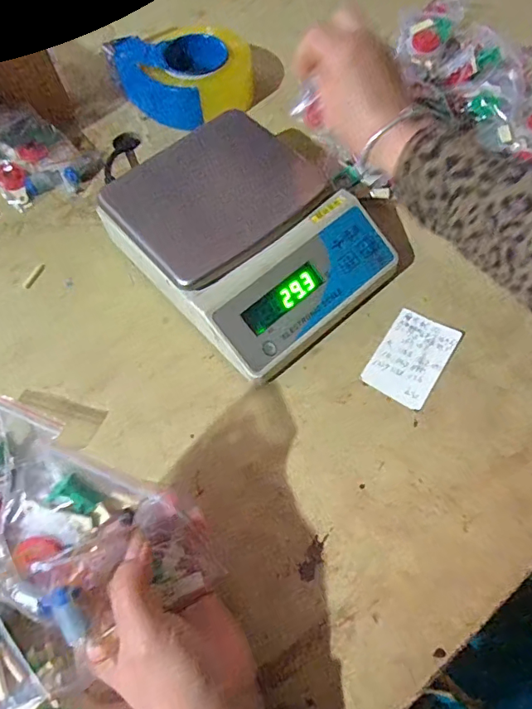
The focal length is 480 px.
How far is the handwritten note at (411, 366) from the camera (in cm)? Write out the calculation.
Opposite edges: (432, 320), (388, 397)
True size ~ 8.2 cm
Size in pixels = sqrt((432 - 388)**2 + (397 - 320)**2) = 89 px
Distance from the camera = focal length * true size / size in pixels = 480 * 8.2 / 89 = 44.2 cm
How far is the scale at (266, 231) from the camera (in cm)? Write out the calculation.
Opposite edges: (166, 148), (335, 325)
True size ~ 23.6 cm
Size in pixels = sqrt((335 - 166)**2 + (325 - 148)**2) = 245 px
Distance from the camera = focal length * true size / size in pixels = 480 * 23.6 / 245 = 46.2 cm
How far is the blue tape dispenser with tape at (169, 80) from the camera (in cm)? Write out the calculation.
Opposite edges: (115, 77), (254, 77)
True size ~ 17.6 cm
Size in pixels = 254 - 115 = 139 px
Distance from the camera = focal length * true size / size in pixels = 480 * 17.6 / 139 = 60.8 cm
